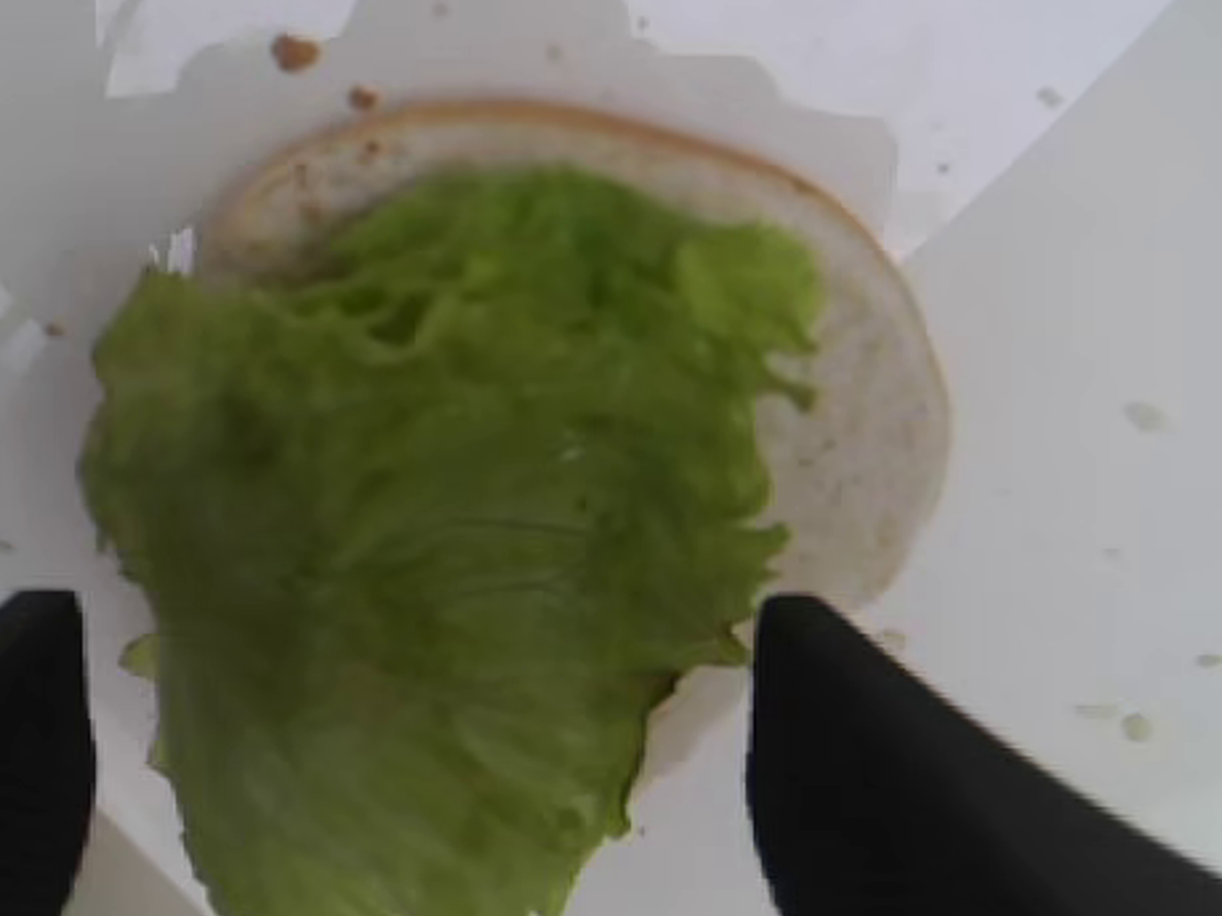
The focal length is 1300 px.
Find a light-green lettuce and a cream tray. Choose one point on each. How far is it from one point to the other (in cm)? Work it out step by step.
Light-green lettuce: at (443, 541), depth: about 12.8 cm
Cream tray: at (1055, 62), depth: about 13.6 cm
Gap across the image: about 8.0 cm
Depth gap = 13.6 - 12.8 = 0.8 cm
Straight-line distance = sqrt(gap across the image^2 + depth gap^2) = sqrt(8.0^2 + 0.8^2) = 8.0 cm
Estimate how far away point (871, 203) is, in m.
0.143
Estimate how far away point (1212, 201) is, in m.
0.142
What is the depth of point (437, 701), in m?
0.134
